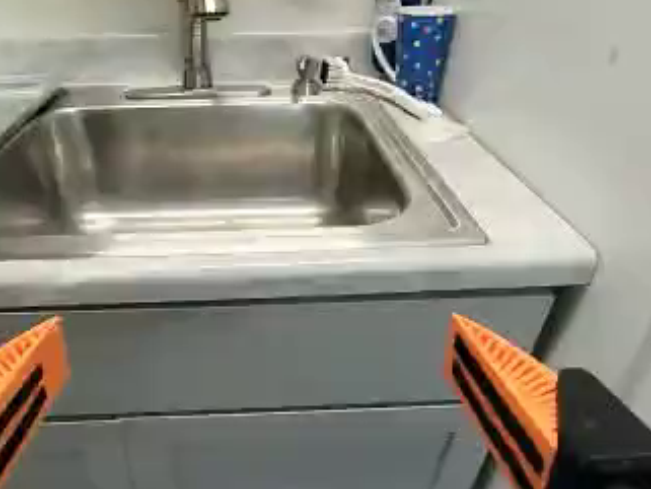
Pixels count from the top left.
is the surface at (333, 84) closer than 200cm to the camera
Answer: Yes.
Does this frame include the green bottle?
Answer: No.
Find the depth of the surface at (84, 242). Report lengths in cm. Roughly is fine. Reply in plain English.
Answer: From the viewpoint of this photo, the surface at (84, 242) is 42cm away.
